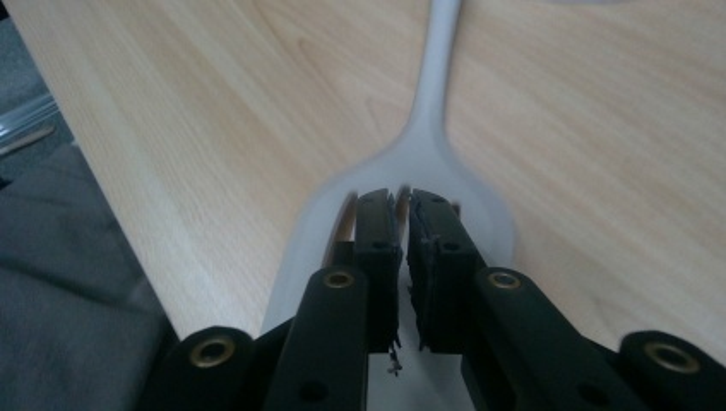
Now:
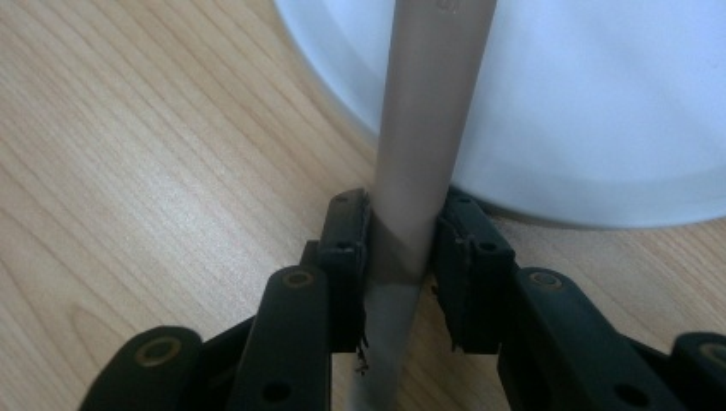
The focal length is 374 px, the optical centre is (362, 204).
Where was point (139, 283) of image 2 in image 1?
[337, 30]
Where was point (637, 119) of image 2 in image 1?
out of view
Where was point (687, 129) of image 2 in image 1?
out of view
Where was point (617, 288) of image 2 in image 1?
[612, 25]
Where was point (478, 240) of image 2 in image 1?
on the gripper
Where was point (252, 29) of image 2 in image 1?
out of view
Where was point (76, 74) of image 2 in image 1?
out of view
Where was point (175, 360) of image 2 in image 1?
on the gripper
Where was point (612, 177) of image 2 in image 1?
out of view
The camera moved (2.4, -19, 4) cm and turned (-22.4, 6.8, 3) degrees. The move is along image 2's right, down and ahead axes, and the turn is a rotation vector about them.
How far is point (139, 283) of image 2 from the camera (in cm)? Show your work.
Same point in image 1: (337, 30)
Lens distortion: small
With the camera's turn undone = (337, 30) rotated by (22.4, -6.8, -3) degrees = (257, -205)
Disparity in y = -205 - 283 = -488 px
Pixels from centre = -205 - 204 = -409 px
Depth = (focal length × move down - pixels from centre × move ahead) / disparity = (374 × (-19) - (-409) × 4) / (-488) = (-7106 - (-1636)) / (-488) = -5470 / (-488) = 11.2 cm
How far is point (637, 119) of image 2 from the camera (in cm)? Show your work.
Same point in image 1: out of view, so can't triangulate
Depth ≈ 10.3 cm
